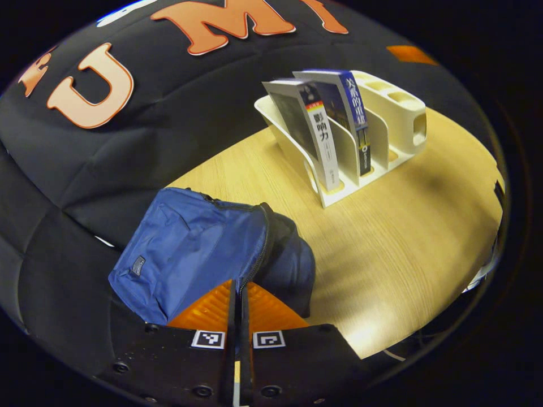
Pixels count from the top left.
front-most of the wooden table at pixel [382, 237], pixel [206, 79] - the wooden table at pixel [382, 237]
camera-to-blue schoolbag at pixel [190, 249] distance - 0.290 meters
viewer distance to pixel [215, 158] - 0.662 meters
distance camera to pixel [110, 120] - 0.341 meters
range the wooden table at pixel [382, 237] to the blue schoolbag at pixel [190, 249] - 0.346 meters
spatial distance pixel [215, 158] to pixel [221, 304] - 0.658 meters
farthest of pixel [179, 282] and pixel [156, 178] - pixel [156, 178]
